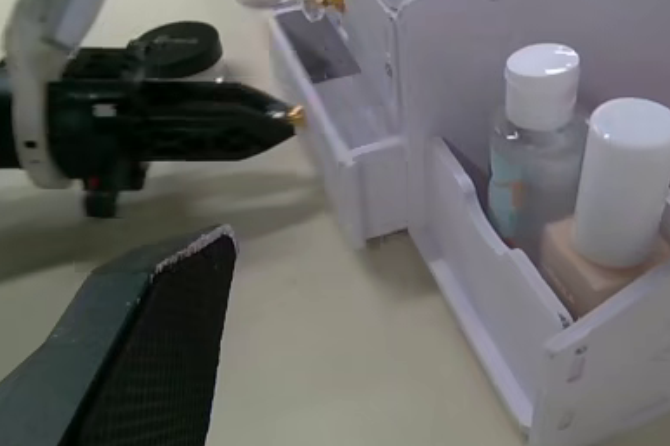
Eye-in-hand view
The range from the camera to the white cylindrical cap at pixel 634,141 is 7 inches.
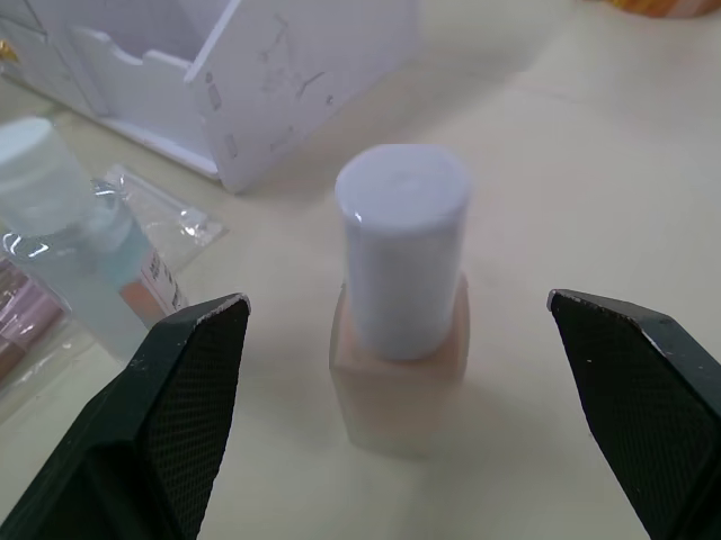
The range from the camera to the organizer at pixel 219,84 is 8 inches.
